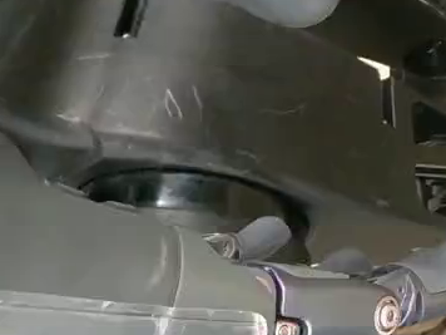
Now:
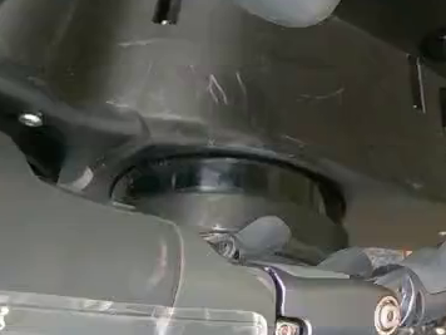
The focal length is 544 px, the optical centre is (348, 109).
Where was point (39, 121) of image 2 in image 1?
out of view
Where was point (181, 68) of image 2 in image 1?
[137, 82]
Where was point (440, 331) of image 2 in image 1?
out of view
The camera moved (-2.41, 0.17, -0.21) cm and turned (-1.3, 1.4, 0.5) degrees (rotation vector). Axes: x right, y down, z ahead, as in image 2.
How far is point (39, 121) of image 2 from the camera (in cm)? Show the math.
Same point in image 1: out of view, so can't triangulate
Estimated depth ≈ 20.6 cm
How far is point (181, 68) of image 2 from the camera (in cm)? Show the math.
Same point in image 1: (137, 82)
Lens distortion: small
With the camera's turn undone = (137, 82) rotated by (1.3, -1.4, -0.5) degrees = (121, 71)
Disparity in x = 121 - 181 = -60 px
Pixels from centre = 121 - 348 = -227 px
Depth = (focal length * move right - pixels from centre * move ahead) / disparity = (544 * (-2.41) - (-227) * (-0.21)) / (-60) = (-1311.04 - 47.67) / (-60) = -1358.71 / (-60) = 22.6 cm
